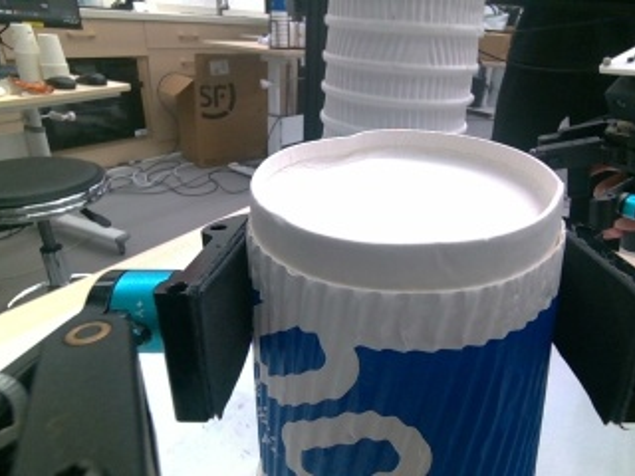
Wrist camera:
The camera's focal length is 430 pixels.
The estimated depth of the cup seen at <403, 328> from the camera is 0.07 meters.
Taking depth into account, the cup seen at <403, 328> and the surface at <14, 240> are 2.16 meters apart.
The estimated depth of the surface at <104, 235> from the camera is 1.78 meters.
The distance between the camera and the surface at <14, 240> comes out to 1.84 meters.
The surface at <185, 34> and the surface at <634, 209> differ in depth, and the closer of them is the surface at <634, 209>.
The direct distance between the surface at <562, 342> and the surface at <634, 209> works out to 0.22 meters.
